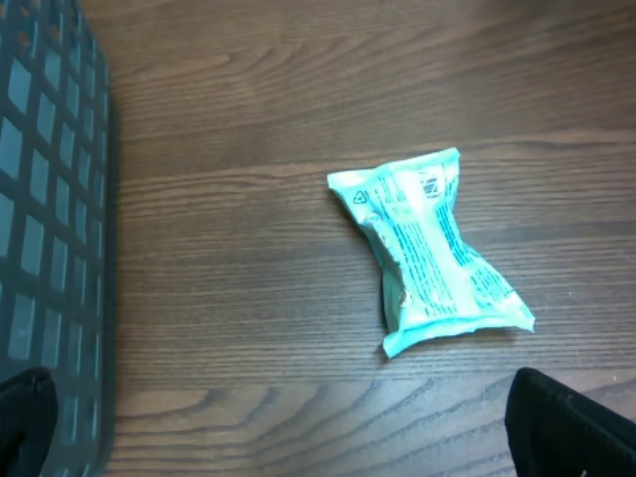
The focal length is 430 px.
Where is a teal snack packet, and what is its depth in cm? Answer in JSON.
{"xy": [449, 297], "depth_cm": 23.5}
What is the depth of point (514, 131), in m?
0.308
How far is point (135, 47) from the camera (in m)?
0.405
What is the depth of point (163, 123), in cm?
36.1
